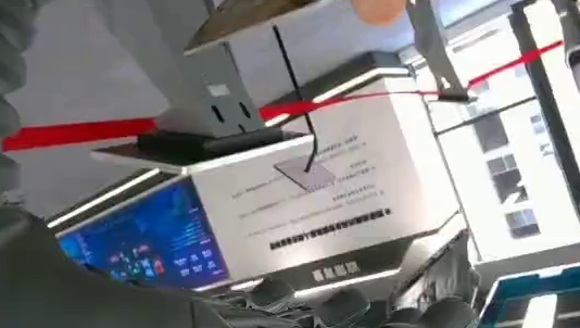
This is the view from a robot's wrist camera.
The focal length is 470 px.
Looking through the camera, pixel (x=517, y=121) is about 18.5 feet away.
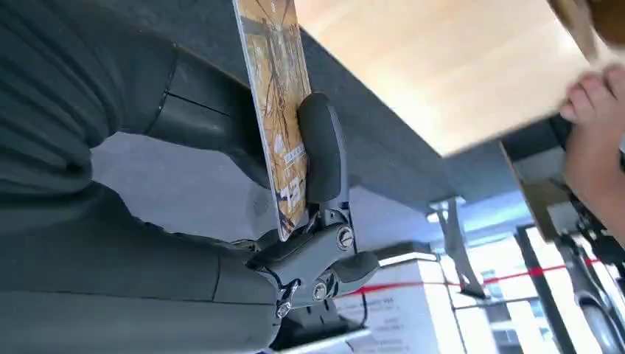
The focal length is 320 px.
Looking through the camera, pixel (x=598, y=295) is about 5.0 feet away.
